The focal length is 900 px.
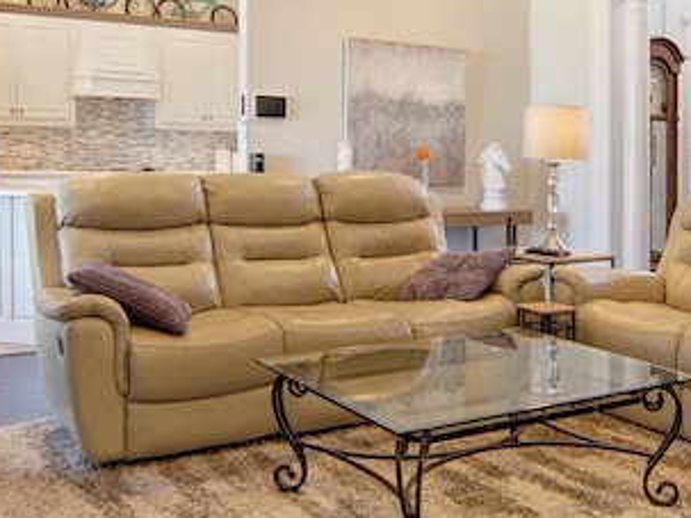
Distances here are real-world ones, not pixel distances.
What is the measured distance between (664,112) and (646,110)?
1581 millimetres

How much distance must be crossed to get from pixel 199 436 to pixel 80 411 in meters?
0.43

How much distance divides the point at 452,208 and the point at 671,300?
2.27 metres

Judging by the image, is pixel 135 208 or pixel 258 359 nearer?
pixel 258 359

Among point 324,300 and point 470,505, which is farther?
point 324,300

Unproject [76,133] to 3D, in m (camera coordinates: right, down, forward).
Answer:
(-2.50, -1.17, 8.48)

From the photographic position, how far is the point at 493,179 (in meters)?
6.15

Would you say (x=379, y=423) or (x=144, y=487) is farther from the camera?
(x=144, y=487)

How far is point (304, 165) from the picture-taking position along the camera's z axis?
5.63 meters

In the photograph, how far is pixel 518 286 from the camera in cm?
410

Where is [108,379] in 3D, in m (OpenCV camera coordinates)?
(-0.82, 0.42, 3.15)

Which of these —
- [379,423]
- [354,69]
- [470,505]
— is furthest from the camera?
[354,69]

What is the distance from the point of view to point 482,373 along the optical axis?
2.91 meters

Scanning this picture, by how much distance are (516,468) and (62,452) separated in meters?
1.66

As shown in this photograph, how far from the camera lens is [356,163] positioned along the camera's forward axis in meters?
5.77

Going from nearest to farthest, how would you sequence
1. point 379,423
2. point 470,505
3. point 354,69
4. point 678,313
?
point 379,423, point 470,505, point 678,313, point 354,69

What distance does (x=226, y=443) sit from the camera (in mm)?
3394

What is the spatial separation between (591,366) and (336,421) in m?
1.08

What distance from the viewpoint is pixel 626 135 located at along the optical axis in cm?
590

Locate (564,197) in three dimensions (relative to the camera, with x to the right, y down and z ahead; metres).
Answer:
(1.53, -0.43, 6.25)

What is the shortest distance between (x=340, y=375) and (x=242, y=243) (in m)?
1.37

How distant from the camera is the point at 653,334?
3508 mm

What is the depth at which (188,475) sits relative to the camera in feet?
10.3
